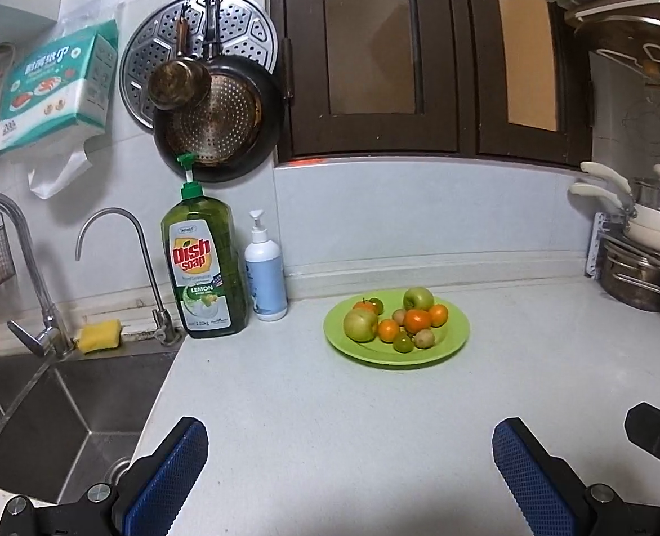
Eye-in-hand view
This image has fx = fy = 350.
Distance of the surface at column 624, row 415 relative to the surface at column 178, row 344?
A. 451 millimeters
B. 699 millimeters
B

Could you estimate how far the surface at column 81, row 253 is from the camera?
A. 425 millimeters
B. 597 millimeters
B

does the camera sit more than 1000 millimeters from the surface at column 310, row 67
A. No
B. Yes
A

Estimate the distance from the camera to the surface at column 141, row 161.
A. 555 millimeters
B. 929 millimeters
A

